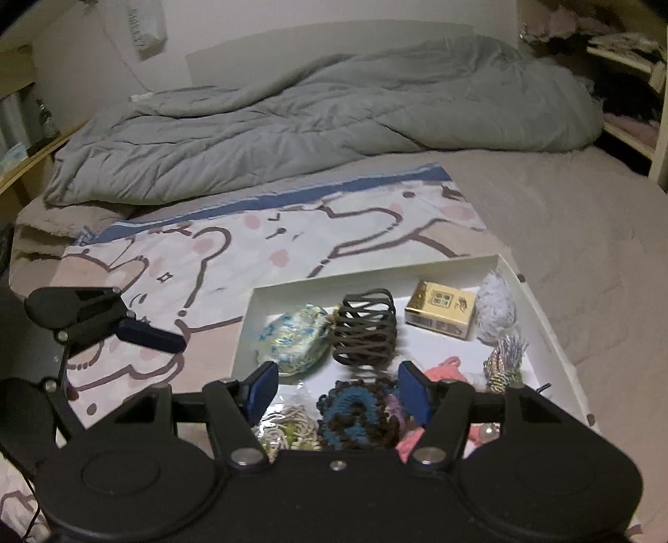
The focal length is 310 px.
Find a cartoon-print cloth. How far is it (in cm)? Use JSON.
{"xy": [217, 267], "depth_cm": 49.1}
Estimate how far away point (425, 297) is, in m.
0.351
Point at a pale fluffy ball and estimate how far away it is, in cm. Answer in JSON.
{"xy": [497, 309], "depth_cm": 30.1}
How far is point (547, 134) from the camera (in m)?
0.669
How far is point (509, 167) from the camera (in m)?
0.642
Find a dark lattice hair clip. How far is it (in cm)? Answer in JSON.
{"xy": [368, 330], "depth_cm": 30.9}
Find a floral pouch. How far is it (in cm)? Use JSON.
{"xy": [292, 338], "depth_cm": 33.0}
